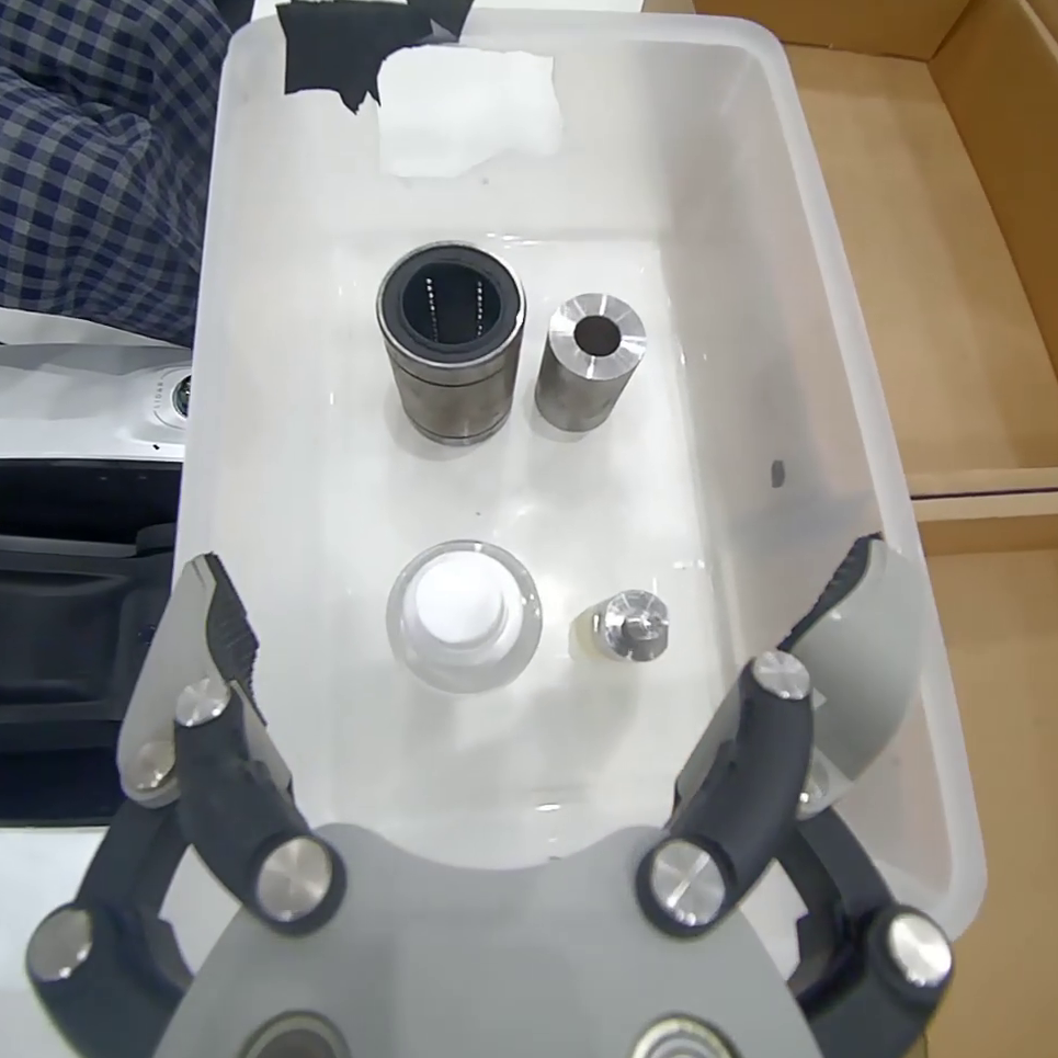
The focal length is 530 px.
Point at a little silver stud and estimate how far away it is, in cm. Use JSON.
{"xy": [634, 626], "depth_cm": 17.7}
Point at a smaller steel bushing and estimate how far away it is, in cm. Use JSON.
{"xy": [590, 365], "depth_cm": 19.8}
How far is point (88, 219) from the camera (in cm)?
37.5
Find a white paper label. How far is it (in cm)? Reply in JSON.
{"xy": [465, 110], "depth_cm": 20.3}
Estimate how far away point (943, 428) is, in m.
0.26
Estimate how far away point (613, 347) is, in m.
0.21
